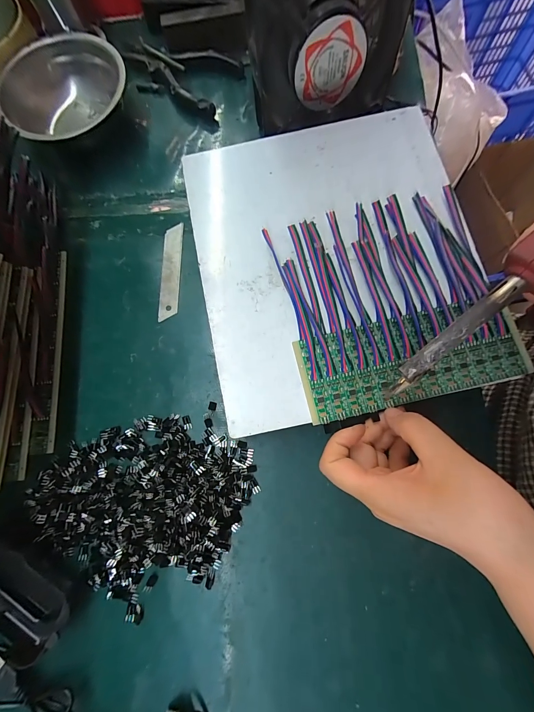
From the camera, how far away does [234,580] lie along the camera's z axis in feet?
0.68

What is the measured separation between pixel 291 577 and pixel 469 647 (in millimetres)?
132

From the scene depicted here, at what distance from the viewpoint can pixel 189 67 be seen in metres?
0.34

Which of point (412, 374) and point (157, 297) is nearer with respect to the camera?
point (412, 374)

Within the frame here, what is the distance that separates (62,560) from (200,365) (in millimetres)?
189

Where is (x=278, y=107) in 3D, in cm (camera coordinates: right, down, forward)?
(1.1, -22.4, 28.5)

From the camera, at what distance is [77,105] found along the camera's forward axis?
0.35 metres

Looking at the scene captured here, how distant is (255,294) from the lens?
23.8cm

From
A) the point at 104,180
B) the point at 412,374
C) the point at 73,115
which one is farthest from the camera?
the point at 73,115

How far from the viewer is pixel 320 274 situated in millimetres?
235

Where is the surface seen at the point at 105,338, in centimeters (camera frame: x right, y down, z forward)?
(-15.0, -1.4, 27.6)

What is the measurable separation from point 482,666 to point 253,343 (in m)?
0.28

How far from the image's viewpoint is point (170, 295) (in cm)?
28.2

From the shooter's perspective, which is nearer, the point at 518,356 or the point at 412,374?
the point at 412,374

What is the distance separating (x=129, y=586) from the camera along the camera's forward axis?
20.8cm

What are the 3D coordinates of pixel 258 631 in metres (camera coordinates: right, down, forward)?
(-0.006, 0.205, 0.194)

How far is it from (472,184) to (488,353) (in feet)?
2.94

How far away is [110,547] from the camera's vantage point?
0.22 m

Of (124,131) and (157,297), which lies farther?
(124,131)

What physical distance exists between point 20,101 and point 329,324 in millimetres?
374

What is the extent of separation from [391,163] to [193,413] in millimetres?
279

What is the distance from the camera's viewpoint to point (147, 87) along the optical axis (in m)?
0.35

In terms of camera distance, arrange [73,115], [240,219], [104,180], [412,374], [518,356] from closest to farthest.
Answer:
1. [412,374]
2. [518,356]
3. [240,219]
4. [104,180]
5. [73,115]
